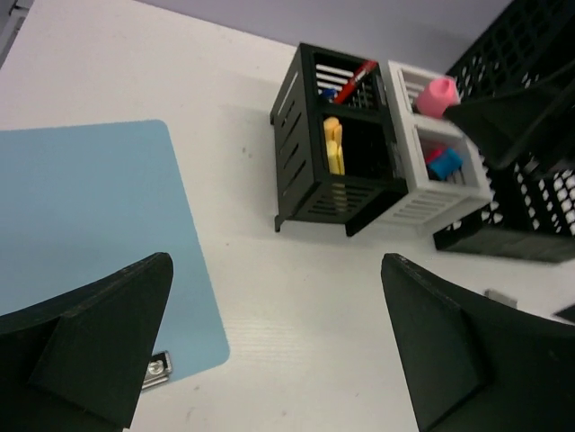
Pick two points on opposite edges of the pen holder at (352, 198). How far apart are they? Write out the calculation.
Real size ~ 20.8 cm
Opposite edges: (334, 51), (341, 223)
Size in the image = sqrt((341 - 334)**2 + (223 - 51)**2) = 172 px
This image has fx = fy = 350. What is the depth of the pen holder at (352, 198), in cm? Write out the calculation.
Depth = focal length * real size / size in the image = 350 * 20.8 / 172 = 42.3 cm
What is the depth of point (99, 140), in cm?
41.4
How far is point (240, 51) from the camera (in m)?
0.55
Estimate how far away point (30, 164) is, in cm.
37.7
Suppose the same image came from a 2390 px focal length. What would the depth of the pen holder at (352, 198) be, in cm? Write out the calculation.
Depth = focal length * real size / size in the image = 2390 * 20.8 / 172 = 289.0 cm
